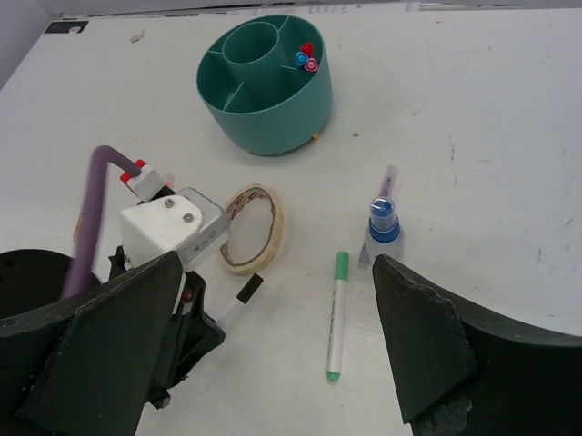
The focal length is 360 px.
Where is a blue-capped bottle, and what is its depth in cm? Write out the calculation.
Location: (385, 235)
Edges: (366, 230), (401, 230)
Size in pixels = 401 − 366 = 35 px
Physical size ≈ 2.6 cm
Distance = focal length × physical size / size in pixels = 360 × 2.6 / 35 = 26.7 cm
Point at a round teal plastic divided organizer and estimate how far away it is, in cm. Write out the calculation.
Location: (261, 122)
Edges: (240, 25), (300, 145)
Size in pixels = √((300 − 240)² + (145 − 25)²) = 134 px
Physical size ≈ 14.3 cm
Distance = focal length × physical size / size in pixels = 360 × 14.3 / 134 = 38.4 cm
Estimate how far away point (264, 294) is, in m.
0.378
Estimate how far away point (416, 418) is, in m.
0.102
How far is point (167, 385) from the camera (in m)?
0.267
